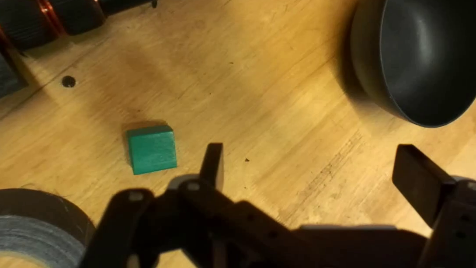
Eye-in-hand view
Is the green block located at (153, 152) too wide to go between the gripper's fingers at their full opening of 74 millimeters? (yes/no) No.
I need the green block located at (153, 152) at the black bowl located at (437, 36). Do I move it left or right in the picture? right
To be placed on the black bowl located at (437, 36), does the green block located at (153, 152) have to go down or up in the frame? up
